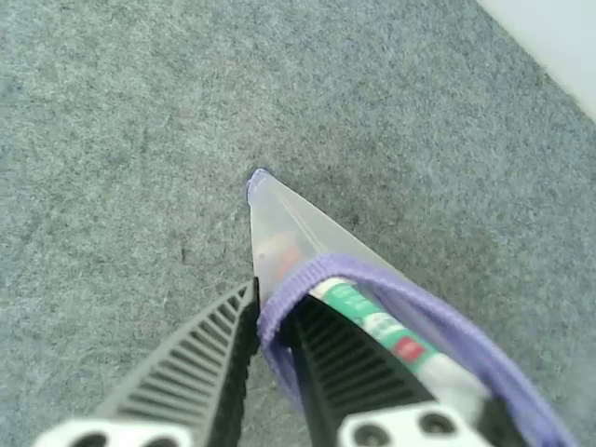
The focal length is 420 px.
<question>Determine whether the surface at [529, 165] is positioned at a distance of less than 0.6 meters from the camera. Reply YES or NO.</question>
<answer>YES</answer>
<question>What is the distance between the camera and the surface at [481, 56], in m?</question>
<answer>0.28 meters</answer>
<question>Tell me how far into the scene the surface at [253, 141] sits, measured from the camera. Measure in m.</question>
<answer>0.26 meters</answer>
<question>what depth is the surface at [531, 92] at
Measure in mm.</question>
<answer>298 millimeters</answer>
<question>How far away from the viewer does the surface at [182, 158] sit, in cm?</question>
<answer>25 centimeters</answer>
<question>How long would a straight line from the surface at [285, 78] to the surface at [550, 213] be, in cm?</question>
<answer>22 centimeters</answer>
